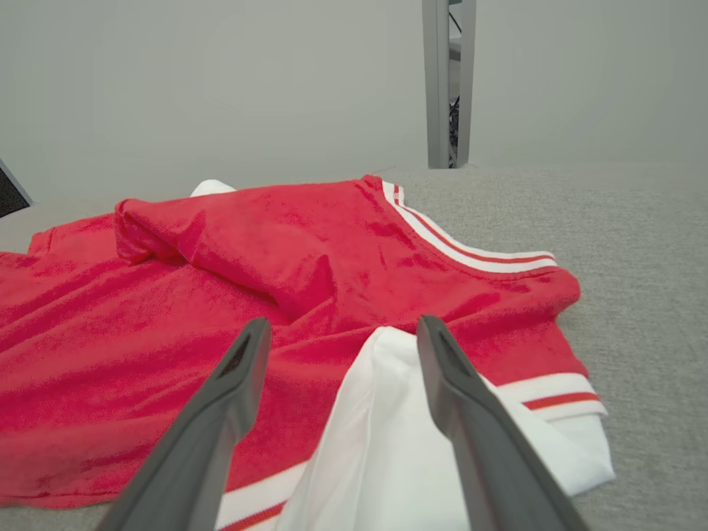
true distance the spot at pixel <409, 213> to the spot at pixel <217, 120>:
0.536 metres
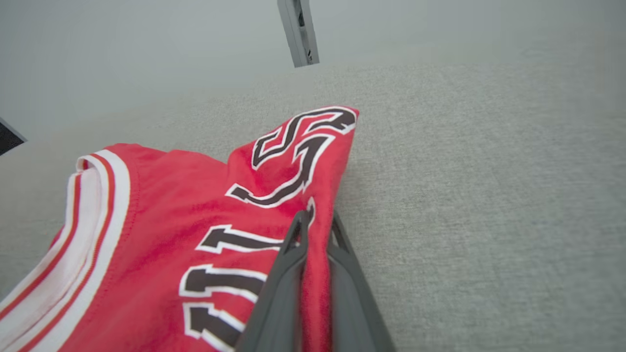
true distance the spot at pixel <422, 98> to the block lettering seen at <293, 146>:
0.159 metres
